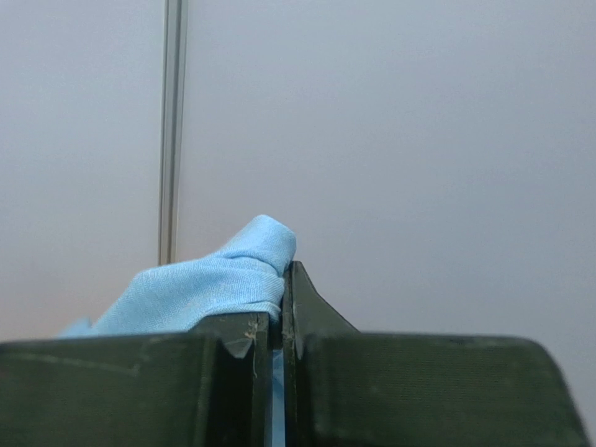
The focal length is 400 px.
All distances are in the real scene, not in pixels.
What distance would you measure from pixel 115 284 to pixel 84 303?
0.071 m

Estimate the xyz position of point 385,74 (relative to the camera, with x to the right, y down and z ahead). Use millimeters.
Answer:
(114, -196, 530)

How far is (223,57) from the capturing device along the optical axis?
0.657m

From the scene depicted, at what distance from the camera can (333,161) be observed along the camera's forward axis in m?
0.602

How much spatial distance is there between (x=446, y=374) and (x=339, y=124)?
57.3 centimetres

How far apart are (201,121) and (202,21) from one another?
0.165m

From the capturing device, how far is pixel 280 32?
23.38 inches

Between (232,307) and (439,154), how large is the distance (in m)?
0.479

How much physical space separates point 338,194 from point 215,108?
26.9cm

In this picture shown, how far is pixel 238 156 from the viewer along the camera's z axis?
691 millimetres

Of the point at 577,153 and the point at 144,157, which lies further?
the point at 144,157

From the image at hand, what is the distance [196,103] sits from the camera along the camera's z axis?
708mm

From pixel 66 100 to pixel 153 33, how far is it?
7.21 inches

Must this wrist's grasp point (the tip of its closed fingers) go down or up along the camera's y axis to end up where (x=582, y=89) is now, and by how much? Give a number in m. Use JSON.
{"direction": "up", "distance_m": 0.156}

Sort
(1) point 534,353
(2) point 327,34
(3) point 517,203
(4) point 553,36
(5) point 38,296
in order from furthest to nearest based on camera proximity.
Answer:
(5) point 38,296
(2) point 327,34
(3) point 517,203
(4) point 553,36
(1) point 534,353

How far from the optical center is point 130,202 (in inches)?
30.53

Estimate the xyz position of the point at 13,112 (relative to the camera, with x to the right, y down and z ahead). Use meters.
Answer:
(-0.441, -0.171, 0.595)

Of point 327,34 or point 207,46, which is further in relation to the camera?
point 207,46

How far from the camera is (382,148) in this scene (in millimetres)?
559

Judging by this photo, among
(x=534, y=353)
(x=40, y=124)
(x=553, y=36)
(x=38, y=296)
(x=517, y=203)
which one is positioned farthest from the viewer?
(x=38, y=296)

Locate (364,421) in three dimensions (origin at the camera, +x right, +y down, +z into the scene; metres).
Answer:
(0.005, 0.015, 0.030)

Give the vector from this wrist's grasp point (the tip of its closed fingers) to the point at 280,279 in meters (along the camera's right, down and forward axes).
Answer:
(0.001, 0.000, -0.029)

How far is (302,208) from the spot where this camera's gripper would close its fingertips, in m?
0.501

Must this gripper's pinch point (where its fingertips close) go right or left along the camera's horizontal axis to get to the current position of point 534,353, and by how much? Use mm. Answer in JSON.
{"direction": "right", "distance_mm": 27}

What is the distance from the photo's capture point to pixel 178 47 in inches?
26.78

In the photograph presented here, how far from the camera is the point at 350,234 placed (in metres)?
0.616

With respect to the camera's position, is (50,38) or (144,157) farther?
(144,157)
